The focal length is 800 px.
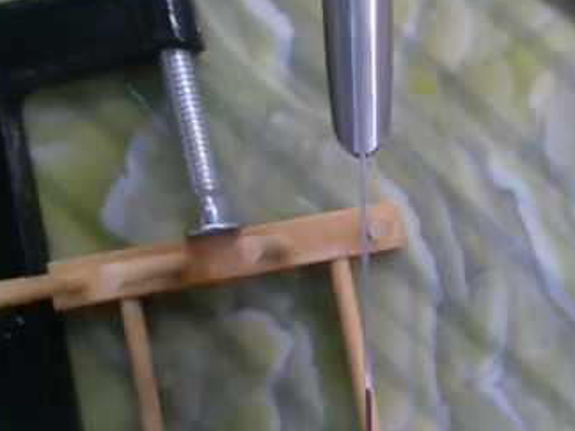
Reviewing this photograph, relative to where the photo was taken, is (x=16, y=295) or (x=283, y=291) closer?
(x=16, y=295)

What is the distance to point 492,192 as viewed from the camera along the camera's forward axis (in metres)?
0.36

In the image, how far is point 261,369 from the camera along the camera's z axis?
373 mm

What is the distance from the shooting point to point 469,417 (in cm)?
36.1

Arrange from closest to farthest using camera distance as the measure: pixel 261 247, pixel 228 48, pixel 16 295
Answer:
1. pixel 16 295
2. pixel 261 247
3. pixel 228 48

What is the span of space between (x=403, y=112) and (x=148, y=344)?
0.525ft

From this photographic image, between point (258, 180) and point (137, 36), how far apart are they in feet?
0.27

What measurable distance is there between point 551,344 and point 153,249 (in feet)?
0.61

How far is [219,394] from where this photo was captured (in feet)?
1.23

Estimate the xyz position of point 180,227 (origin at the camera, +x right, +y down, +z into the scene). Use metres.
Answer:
(-0.049, 0.006, 0.382)

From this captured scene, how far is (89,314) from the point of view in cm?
38.5

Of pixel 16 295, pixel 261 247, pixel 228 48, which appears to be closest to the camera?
pixel 16 295

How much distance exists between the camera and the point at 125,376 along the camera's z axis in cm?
38.1

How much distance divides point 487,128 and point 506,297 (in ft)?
0.26

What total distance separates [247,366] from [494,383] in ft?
0.38

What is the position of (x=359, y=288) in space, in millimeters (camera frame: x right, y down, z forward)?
(33, 34, 370)

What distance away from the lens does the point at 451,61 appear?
0.37 m

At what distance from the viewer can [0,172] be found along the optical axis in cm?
37.7

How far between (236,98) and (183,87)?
2.8cm

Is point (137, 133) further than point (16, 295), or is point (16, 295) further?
point (137, 133)

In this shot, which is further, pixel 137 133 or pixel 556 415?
pixel 137 133

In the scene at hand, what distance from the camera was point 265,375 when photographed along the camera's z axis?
1.223ft

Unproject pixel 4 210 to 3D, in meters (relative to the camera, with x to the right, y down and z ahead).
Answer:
(-0.124, -0.002, 0.375)
